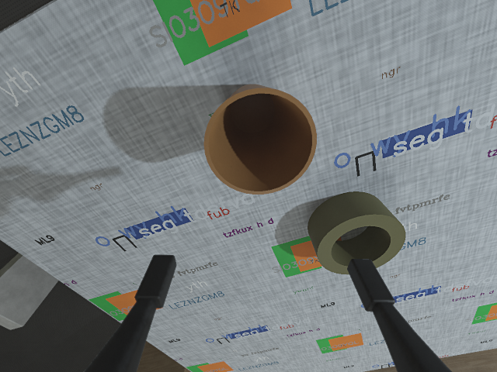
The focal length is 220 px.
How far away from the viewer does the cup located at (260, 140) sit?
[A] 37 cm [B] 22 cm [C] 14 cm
B
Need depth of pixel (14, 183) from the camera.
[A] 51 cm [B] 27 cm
B
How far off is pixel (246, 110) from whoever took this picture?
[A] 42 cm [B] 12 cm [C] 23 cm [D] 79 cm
C
